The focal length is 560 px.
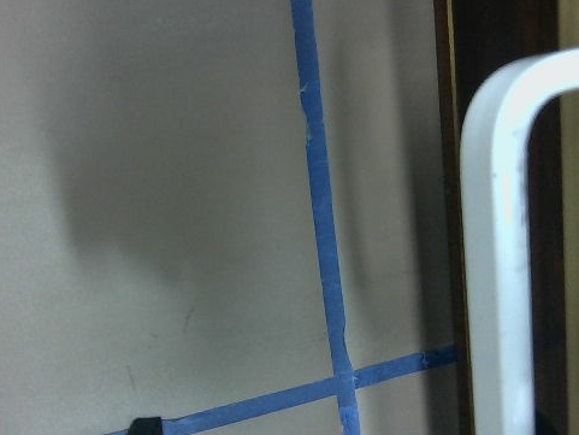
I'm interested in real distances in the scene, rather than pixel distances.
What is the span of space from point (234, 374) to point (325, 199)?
95mm

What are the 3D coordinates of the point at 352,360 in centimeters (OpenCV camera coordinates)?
(3.2, 7.3, 28.4)

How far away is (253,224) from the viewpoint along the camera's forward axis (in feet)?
0.852

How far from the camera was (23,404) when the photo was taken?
0.804 ft

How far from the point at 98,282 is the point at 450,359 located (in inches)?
7.29

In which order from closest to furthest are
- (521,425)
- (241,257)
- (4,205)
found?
1. (521,425)
2. (4,205)
3. (241,257)

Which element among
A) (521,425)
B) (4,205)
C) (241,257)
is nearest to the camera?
(521,425)

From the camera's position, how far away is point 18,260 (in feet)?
0.774

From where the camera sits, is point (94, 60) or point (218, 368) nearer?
point (94, 60)

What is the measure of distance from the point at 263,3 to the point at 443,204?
131mm

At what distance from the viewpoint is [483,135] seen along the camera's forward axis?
0.469 ft

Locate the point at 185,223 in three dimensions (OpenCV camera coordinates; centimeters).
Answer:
(-4.7, 0.3, 25.2)

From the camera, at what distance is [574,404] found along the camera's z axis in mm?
176

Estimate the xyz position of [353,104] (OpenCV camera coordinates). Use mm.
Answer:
(30, -53, 264)

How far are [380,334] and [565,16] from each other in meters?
0.175

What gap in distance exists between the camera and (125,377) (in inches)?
10.04

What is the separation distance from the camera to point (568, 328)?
0.174 m

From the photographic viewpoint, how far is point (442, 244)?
287 mm

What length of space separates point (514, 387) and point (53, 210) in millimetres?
189

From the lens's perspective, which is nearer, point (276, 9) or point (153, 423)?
point (153, 423)

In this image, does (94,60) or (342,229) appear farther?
(342,229)

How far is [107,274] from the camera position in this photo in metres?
0.246

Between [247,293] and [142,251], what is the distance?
5.2 cm
